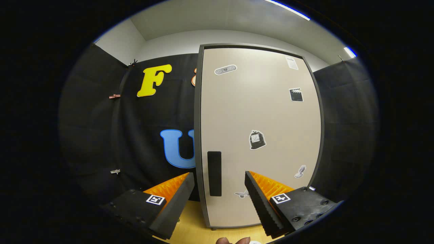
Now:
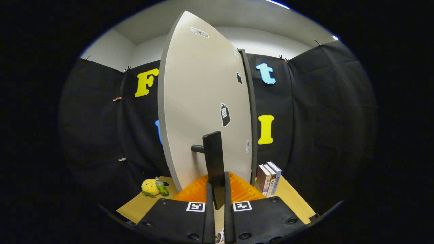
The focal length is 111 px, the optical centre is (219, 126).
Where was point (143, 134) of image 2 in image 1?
[143, 145]
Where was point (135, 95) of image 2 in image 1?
[138, 95]
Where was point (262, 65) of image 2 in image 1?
hidden
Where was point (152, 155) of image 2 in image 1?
[153, 171]
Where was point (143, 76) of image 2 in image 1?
[150, 72]
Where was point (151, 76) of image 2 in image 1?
[161, 72]
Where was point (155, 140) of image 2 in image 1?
[158, 154]
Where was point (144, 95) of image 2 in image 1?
[149, 95]
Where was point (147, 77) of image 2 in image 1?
[155, 74]
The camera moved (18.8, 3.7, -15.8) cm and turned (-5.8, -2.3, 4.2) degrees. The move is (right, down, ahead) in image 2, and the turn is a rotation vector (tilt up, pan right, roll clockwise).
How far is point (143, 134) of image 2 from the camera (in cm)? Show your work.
Same point in image 1: (143, 145)
Lens distortion: too large to triangulate
Estimated depth: about 82.2 cm
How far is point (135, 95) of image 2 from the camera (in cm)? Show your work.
Same point in image 1: (138, 95)
Lens distortion: too large to triangulate
Estimated depth: about 81.1 cm
